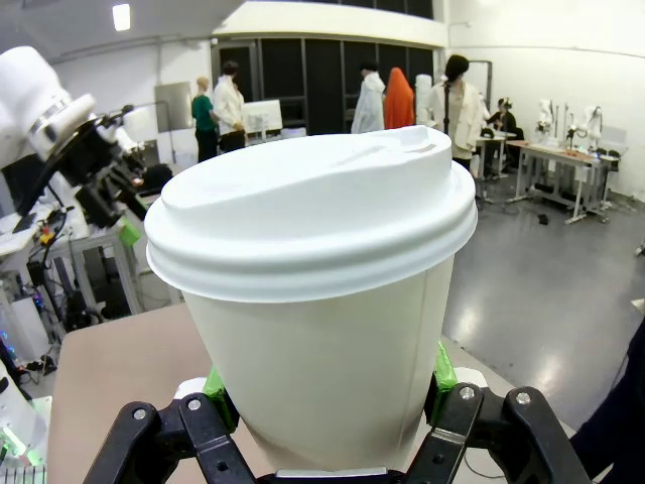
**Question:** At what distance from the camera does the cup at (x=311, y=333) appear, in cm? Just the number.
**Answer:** 7.2

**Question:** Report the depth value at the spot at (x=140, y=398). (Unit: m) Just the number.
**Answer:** 0.598

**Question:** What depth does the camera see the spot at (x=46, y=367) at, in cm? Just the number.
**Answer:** 189.0

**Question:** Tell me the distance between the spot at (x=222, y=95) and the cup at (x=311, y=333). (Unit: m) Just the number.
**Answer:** 4.371

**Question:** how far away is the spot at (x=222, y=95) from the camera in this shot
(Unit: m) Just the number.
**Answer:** 3.883

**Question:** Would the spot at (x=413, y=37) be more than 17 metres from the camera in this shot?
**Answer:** no

